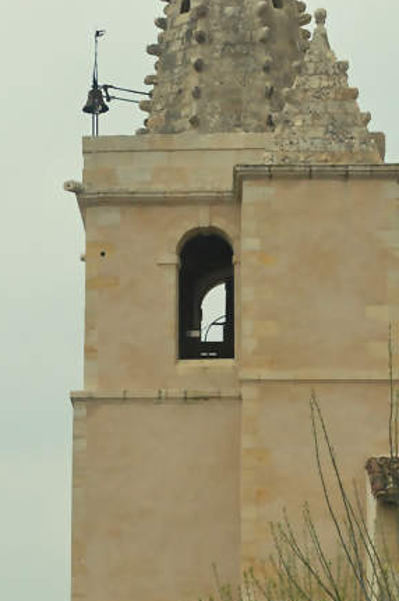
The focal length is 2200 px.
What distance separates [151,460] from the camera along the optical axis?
112ft

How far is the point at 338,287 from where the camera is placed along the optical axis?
34.1m

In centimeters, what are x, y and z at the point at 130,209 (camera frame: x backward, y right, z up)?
(-3506, -110, 144)

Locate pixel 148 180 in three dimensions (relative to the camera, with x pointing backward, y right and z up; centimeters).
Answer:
(-3509, -81, 191)

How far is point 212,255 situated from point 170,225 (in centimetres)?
170

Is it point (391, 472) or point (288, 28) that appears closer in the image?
point (391, 472)

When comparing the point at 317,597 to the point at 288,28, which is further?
the point at 288,28

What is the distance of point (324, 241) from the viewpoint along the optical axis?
34.2 meters

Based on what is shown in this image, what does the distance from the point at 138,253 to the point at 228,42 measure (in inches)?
159

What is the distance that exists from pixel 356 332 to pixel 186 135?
4379 millimetres

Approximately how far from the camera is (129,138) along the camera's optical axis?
35383mm

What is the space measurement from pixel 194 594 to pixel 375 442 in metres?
3.61

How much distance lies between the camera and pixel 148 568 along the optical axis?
3368 centimetres

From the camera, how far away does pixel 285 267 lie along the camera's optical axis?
34.1 metres

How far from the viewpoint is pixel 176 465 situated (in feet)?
112

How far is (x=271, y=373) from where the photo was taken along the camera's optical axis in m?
33.7

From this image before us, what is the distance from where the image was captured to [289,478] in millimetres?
33214

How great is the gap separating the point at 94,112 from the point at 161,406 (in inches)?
216

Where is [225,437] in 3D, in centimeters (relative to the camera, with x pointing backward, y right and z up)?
(-3416, 40, -212)

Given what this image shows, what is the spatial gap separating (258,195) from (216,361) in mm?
2702
